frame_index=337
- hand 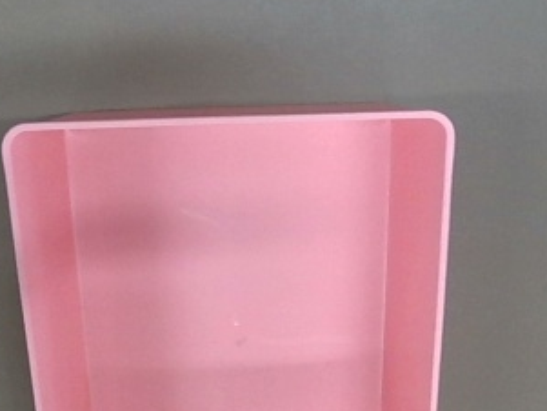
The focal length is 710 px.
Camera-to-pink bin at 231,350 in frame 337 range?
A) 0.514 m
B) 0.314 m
A) 0.514 m
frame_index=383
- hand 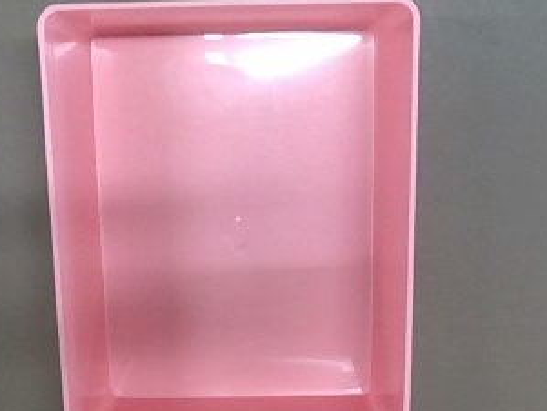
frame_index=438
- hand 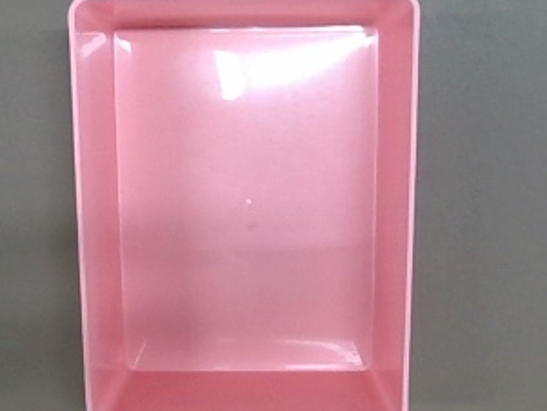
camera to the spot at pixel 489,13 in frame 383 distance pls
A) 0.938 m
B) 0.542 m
B) 0.542 m
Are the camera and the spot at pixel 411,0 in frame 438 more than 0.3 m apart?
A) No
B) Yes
B) Yes
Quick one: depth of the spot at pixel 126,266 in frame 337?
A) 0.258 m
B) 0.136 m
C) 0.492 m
C) 0.492 m
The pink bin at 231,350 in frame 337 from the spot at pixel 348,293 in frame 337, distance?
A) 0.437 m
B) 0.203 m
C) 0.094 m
C) 0.094 m
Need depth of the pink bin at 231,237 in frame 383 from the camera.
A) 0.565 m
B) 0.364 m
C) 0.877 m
A) 0.565 m
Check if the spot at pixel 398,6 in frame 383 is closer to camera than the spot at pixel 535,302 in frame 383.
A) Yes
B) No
A) Yes
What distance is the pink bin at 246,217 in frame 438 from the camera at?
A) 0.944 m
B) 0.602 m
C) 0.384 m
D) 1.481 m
B) 0.602 m
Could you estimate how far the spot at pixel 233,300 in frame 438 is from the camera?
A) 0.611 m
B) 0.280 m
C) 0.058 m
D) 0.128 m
A) 0.611 m
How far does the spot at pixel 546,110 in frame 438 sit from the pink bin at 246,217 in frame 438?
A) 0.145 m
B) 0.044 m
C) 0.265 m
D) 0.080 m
C) 0.265 m
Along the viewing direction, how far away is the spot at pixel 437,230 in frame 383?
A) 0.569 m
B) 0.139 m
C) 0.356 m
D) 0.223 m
A) 0.569 m
